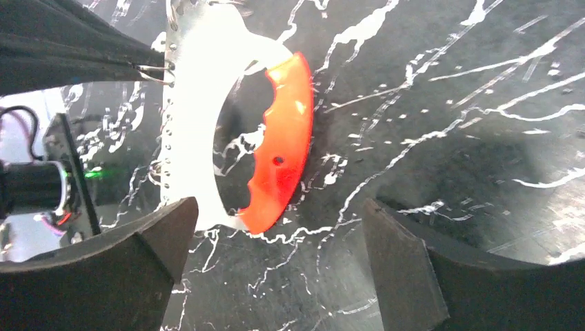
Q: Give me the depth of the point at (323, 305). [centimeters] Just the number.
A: 17.9
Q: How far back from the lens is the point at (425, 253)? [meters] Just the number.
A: 0.081
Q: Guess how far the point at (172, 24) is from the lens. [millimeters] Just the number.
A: 149
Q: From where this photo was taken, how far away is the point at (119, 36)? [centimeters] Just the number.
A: 15.0
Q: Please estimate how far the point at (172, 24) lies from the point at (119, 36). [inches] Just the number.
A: 1.1
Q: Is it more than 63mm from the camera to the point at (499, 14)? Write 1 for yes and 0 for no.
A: 1
